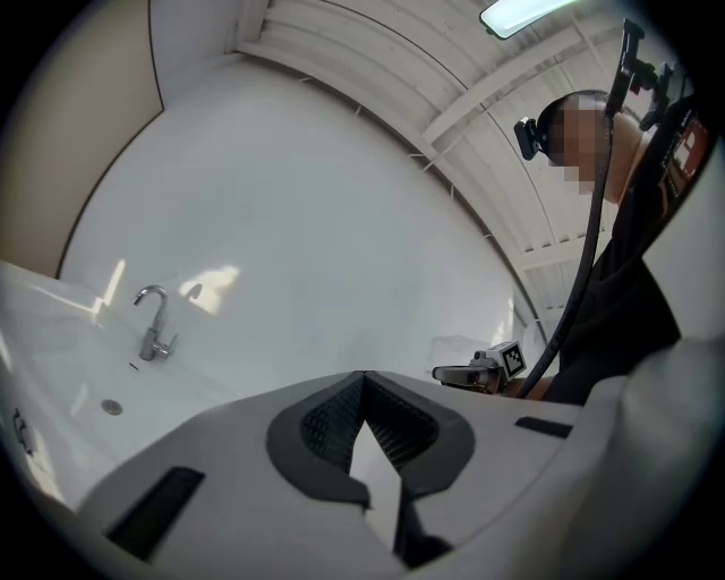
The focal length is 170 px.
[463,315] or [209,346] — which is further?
[463,315]

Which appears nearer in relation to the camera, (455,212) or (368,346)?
(368,346)

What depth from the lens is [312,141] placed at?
0.82m

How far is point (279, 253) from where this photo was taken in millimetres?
669

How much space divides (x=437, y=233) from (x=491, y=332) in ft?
3.68

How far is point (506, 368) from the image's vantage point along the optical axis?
0.26 meters

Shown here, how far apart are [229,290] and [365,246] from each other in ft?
2.15

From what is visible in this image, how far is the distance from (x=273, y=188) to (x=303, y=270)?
43.0 centimetres

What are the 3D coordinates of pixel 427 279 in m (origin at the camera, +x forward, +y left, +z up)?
(1.076, -0.408, 0.067)

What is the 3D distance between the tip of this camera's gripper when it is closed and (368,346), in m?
0.72

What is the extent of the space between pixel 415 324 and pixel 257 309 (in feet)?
2.65

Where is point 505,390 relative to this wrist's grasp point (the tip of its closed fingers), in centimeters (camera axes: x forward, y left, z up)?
(13.7, -26.4, -14.2)

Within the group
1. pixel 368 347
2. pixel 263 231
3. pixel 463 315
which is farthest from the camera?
pixel 463 315

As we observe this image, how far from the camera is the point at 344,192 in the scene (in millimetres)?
876

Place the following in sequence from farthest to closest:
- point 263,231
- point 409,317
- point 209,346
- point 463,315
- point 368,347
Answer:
point 463,315 > point 409,317 > point 368,347 > point 263,231 > point 209,346

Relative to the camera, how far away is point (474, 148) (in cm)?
111.2

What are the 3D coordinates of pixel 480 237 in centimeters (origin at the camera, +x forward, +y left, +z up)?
(166.9, -130.1, 58.9)

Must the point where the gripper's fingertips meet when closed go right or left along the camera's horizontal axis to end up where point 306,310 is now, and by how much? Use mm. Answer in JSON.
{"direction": "left", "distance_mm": 252}

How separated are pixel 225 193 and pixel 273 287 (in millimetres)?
491

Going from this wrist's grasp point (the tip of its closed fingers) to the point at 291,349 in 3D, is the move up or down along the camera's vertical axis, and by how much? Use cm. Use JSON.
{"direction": "down", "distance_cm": 18.7}

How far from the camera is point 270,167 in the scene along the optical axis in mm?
687

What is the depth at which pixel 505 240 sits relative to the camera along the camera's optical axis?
1689 mm

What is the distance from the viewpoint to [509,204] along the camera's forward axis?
4.581 feet

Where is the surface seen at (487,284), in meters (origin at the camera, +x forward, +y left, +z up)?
(1.546, -1.262, 0.048)

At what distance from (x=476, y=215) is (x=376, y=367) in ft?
6.09

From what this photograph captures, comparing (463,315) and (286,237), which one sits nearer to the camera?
(286,237)

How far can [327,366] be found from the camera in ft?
2.27
